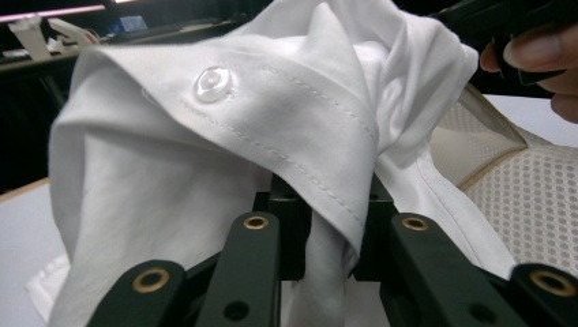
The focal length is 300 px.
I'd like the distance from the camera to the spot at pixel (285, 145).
8.1 centimetres
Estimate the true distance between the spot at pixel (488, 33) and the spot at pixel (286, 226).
14.5 centimetres
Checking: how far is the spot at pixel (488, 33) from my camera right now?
14.5 centimetres
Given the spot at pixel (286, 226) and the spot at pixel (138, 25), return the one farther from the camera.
the spot at pixel (138, 25)
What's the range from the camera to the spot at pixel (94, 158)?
9.2 centimetres
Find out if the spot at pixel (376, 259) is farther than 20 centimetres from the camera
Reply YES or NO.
NO
